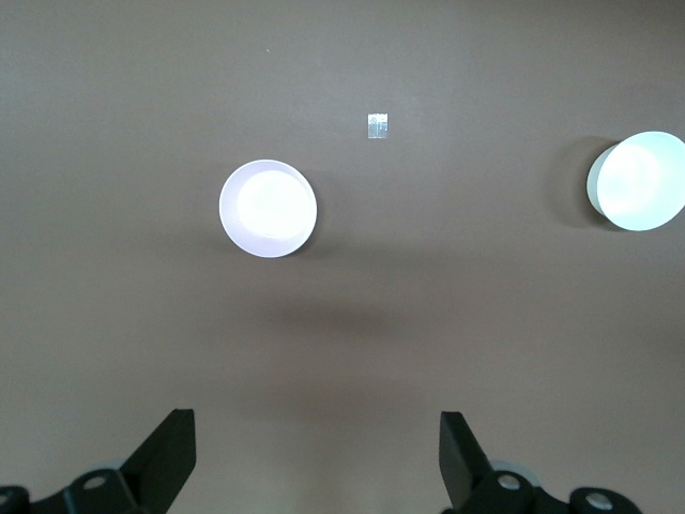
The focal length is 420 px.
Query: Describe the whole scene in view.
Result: Two round, pale objects that look like cups or bowls rest on a plain grey-brown surface, one left of centre and the other at the right edge. A small shiny rectangular scrap lies between them, nearer the top. Two black gripper fingers reach in from the bottom of the photo.
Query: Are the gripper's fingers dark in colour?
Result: Yes, they are black.
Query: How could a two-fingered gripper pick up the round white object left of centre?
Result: Open the fingers around its rim or sides, close them gently and lift straight up.
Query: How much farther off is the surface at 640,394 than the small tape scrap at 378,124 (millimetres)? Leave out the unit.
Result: 82
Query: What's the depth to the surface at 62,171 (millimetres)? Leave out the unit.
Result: 540
